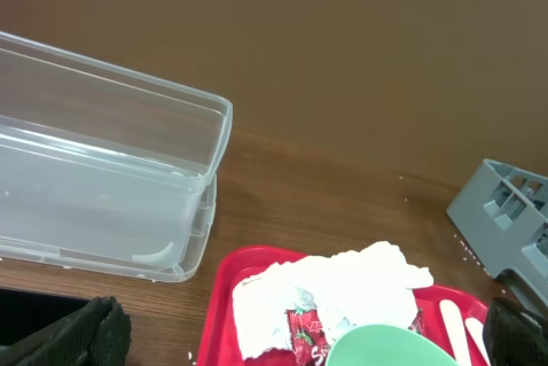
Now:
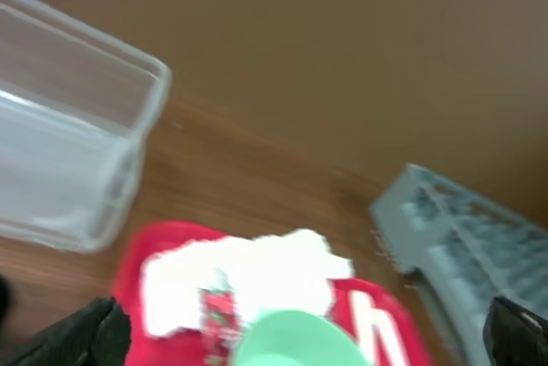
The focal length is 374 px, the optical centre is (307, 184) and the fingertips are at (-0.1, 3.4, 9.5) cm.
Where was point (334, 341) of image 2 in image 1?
[425, 354]
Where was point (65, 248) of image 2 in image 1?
[163, 280]
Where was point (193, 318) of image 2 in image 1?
[283, 339]
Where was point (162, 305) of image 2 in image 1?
[251, 328]
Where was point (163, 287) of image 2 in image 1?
[250, 310]
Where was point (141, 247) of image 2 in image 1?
[228, 274]
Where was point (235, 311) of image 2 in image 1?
[322, 329]
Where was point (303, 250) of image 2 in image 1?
[382, 262]
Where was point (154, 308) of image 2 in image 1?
[243, 330]
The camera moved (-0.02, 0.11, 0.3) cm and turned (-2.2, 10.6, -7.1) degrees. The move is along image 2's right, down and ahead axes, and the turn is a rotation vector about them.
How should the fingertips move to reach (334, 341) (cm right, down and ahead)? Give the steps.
Match in image 1: (425, 354)
Lens distortion: small
Without the rotation = (425, 354) rotated by (2.2, -10.6, 7.1) degrees = (332, 340)
Shift in x = 332 - 334 = -2 px, too small to triangulate
Depth by eye ≈ 28.8 cm
Right of the camera = (x - centre x) × depth / focal length = (334 - 307) × 28.8 / 374 = 2.1 cm
Down from the camera = (y - centre y) × depth / focal length = (341 - 184) × 28.8 / 374 = 12.1 cm
Offset = (right, down, depth) - fingertips = (2.1, 12.1, 28.8) - (-0.1, 3.4, 9.5) = (2.2, 8.7, 19.3) cm
Would the fingertips close on that exact spot? no
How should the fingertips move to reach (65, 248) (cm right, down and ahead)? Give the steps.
Match in image 1: (163, 280)
Lens distortion: small
Without the rotation = (163, 280) rotated by (2.2, -10.6, 7.1) degrees = (67, 249)
Shift in x = 67 - 65 = 2 px, too small to triangulate
Depth by eye ≈ 27.6 cm
Right of the camera ≈ -18.0 cm
Down from the camera ≈ 4.8 cm
Offset = (right, down, depth) - fingertips = (-18.0, 4.8, 27.6) - (-0.1, 3.4, 9.5) = (-17.9, 1.4, 18.1) cm
Would the fingertips close on that exact spot? no
